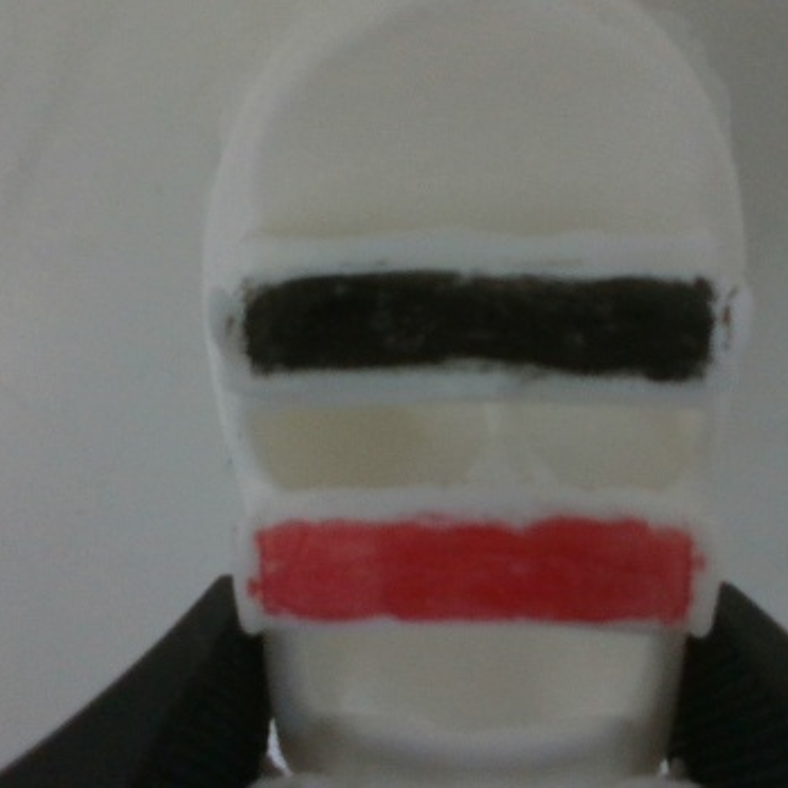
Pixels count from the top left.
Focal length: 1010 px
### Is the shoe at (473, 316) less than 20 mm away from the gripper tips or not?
No.

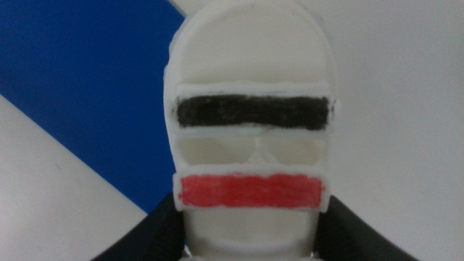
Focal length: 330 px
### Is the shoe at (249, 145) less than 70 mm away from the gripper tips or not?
Yes.

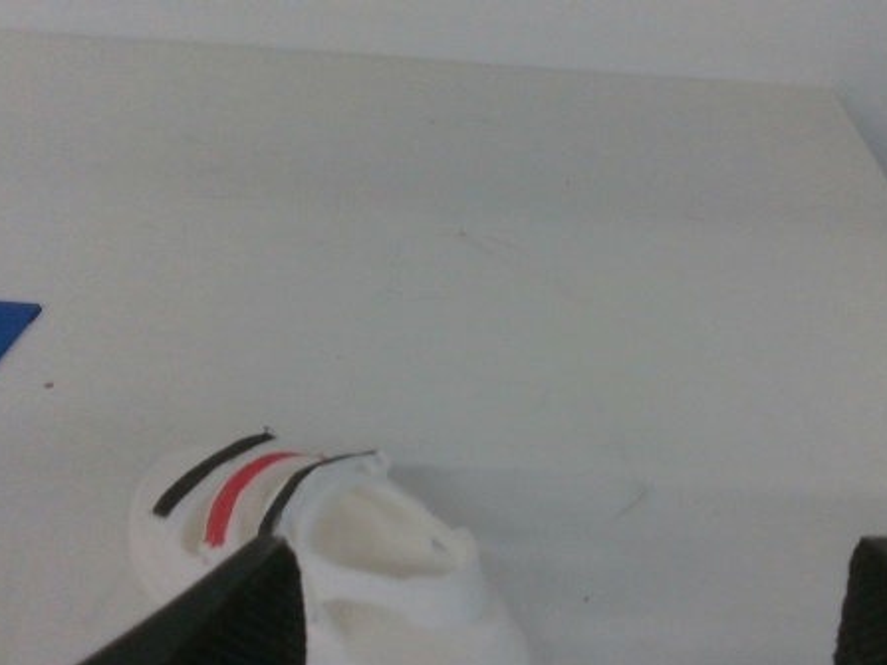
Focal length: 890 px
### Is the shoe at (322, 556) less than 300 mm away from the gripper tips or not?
Yes.

